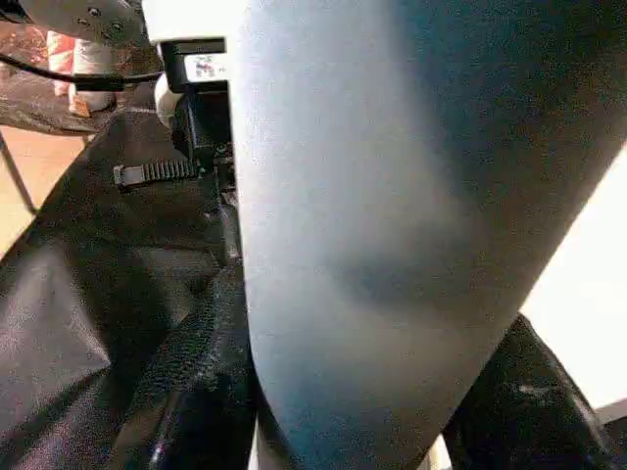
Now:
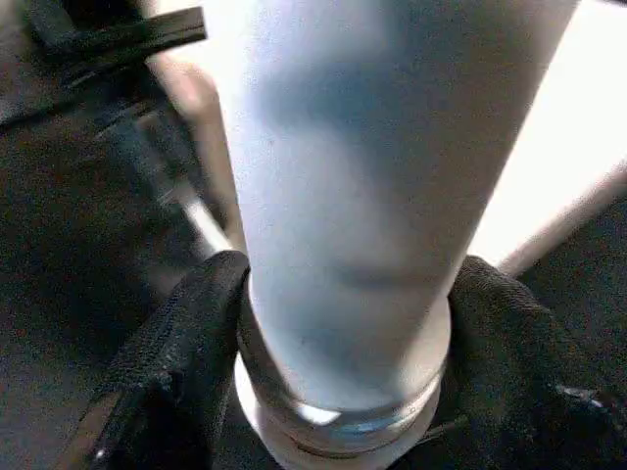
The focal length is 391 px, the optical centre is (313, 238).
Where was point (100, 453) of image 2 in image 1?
on the gripper
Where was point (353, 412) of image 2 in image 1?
out of view
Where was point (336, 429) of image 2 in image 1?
out of view
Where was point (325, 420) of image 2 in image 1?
out of view
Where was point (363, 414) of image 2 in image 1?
out of view
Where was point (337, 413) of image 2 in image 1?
out of view
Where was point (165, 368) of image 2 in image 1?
on the gripper
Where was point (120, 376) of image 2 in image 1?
on the gripper
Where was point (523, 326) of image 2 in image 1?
on the gripper
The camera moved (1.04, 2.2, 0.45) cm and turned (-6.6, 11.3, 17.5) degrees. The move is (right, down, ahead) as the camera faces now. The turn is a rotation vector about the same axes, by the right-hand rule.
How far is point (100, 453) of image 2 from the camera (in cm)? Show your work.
Match in image 1: it moves with the camera, so can't triangulate
Depth ≈ 4.7 cm
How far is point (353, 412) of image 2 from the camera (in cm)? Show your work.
Match in image 1: out of view, so can't triangulate
Depth ≈ 8.0 cm
